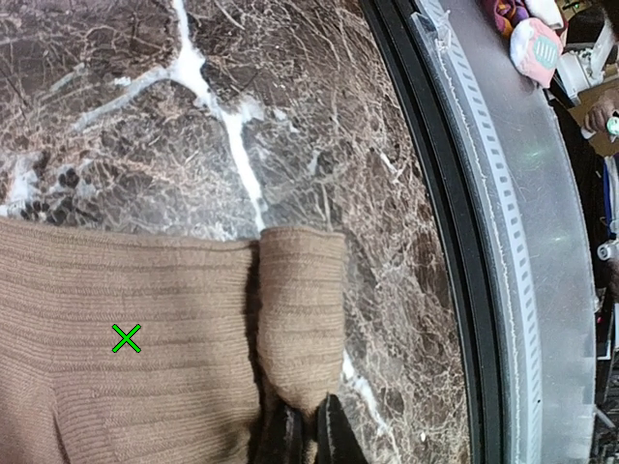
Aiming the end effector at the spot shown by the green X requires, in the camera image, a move up.
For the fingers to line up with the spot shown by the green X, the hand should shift 4.6cm left.
